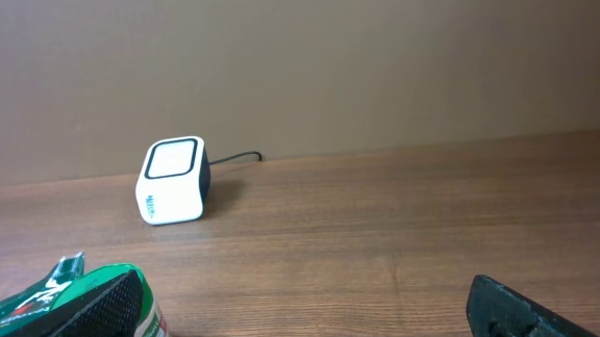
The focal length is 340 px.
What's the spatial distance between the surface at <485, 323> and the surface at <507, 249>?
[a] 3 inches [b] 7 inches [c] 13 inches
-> [c]
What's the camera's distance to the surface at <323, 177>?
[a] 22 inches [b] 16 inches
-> [a]
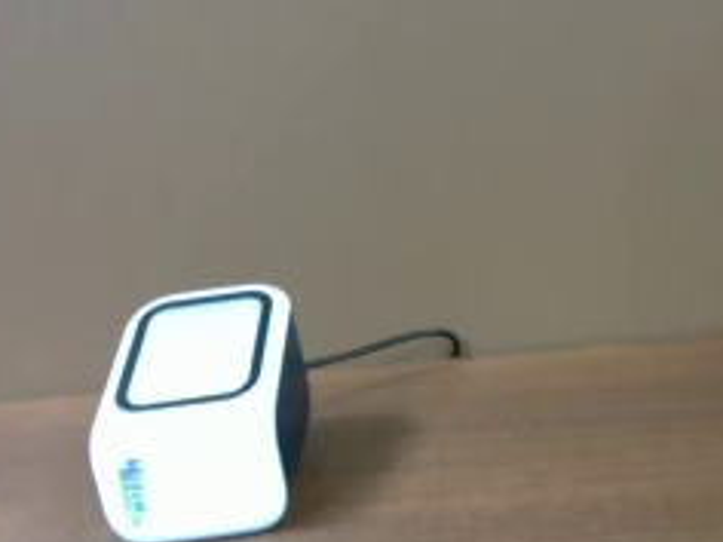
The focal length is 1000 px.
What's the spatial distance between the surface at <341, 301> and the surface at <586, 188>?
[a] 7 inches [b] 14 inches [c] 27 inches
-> [a]
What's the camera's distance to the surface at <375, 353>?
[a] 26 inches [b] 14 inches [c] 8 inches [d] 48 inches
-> [a]
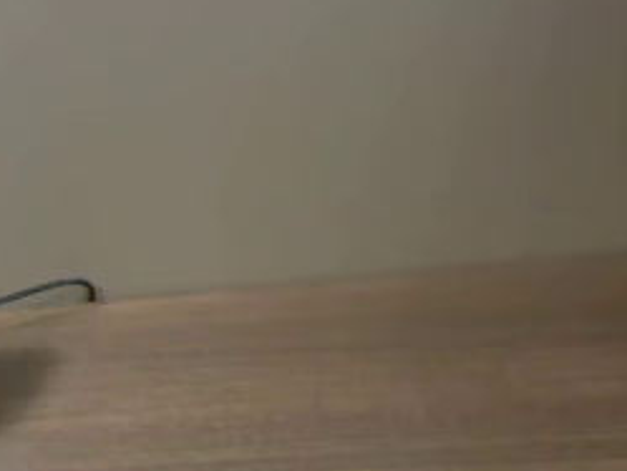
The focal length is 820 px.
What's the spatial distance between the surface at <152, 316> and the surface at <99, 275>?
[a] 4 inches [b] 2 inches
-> [b]
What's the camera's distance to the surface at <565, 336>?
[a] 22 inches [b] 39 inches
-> [a]
